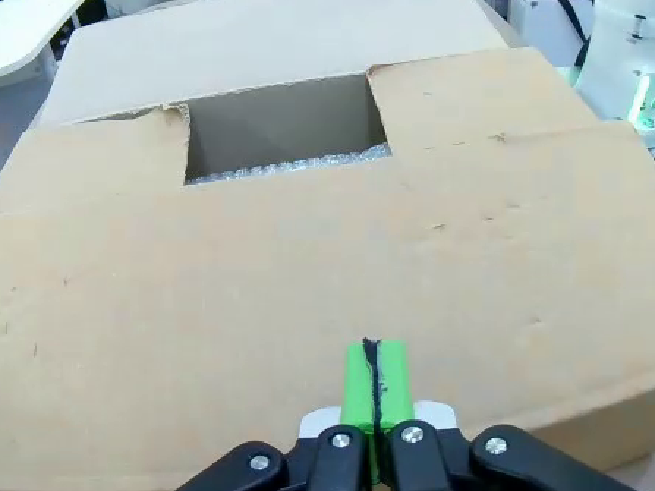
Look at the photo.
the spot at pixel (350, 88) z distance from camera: 33.9 cm
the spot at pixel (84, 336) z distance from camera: 18.4 cm
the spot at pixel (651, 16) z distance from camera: 54.8 cm
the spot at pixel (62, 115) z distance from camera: 33.1 cm
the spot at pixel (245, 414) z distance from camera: 16.5 cm
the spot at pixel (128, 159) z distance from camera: 29.5 cm
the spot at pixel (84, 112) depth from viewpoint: 33.1 cm
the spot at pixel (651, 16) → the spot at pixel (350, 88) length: 49.1 cm
